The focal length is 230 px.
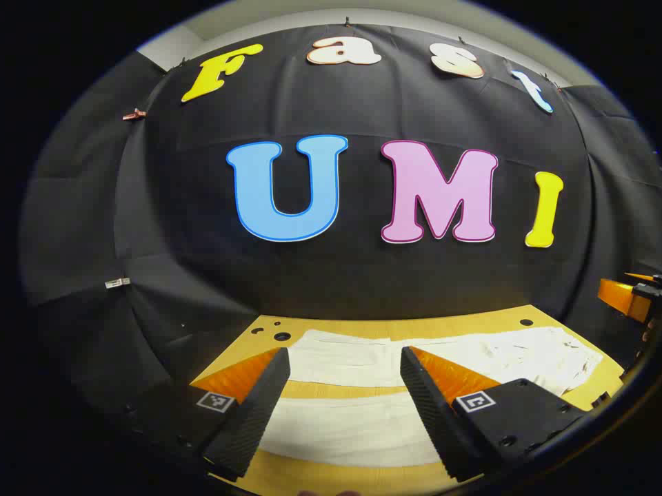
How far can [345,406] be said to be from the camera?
32.3 cm

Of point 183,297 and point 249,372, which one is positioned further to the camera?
point 183,297

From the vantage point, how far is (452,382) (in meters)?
0.081

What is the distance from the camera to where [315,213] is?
0.474 metres

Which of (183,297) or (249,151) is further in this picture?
(183,297)

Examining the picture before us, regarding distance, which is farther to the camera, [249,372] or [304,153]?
[304,153]

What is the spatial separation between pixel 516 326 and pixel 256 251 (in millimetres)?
827

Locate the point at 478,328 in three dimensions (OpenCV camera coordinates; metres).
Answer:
(0.446, 0.279, 0.518)

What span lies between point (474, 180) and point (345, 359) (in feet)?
1.908

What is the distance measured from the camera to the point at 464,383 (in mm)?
77

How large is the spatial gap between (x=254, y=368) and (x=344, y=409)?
0.349 m

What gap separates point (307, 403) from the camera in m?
0.334

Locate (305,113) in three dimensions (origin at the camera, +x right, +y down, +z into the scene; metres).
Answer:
(-0.066, -0.353, 0.417)

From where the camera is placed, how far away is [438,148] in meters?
0.425

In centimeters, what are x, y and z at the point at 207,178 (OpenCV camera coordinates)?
(-31.8, -20.2, 47.5)

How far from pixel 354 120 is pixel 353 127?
0.021 metres

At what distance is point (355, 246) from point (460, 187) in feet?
0.977

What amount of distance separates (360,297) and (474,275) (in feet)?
1.056

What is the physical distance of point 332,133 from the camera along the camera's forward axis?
0.428 meters

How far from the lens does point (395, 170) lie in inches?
17.31

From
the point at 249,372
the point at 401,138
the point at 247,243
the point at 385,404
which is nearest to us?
the point at 249,372

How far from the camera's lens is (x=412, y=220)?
1.521 feet

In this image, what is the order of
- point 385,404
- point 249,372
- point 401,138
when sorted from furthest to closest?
point 401,138 → point 385,404 → point 249,372
